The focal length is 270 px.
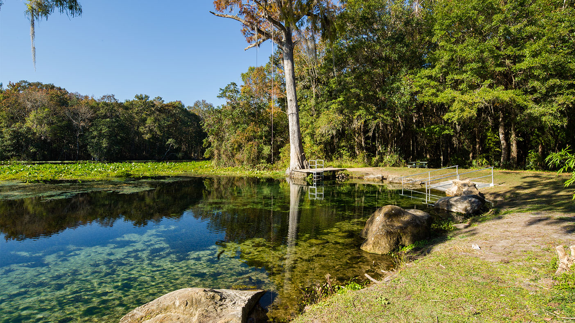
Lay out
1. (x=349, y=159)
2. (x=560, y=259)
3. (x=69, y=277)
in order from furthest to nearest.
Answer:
(x=349, y=159)
(x=69, y=277)
(x=560, y=259)

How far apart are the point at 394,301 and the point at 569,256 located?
213 cm

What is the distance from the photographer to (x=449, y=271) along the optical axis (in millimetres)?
3746

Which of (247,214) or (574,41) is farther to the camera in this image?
(574,41)

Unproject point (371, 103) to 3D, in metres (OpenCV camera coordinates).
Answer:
(6.73, -4.65, 21.56)

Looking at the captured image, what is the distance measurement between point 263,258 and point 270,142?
2098 cm

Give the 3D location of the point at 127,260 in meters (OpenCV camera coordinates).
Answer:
(-3.23, 1.99, 5.41)

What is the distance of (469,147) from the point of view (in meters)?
22.7

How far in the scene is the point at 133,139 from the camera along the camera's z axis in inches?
1987

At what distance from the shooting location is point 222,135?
28500 millimetres

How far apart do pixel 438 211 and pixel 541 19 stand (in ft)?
42.7

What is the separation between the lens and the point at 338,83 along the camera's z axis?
21.9 metres

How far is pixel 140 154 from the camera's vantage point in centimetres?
5400

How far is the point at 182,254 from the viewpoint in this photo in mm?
5703

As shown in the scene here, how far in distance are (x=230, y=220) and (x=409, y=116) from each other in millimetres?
21255

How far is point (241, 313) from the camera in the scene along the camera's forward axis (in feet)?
9.96

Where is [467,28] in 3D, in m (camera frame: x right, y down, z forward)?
(11.50, -8.50, 17.11)

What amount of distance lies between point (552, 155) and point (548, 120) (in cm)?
1414

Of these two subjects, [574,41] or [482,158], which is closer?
[574,41]

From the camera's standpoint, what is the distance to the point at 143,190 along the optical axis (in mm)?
14234

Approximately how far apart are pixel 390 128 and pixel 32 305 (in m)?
24.5

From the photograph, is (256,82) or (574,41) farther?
(256,82)

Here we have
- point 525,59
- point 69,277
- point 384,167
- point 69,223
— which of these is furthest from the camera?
point 384,167
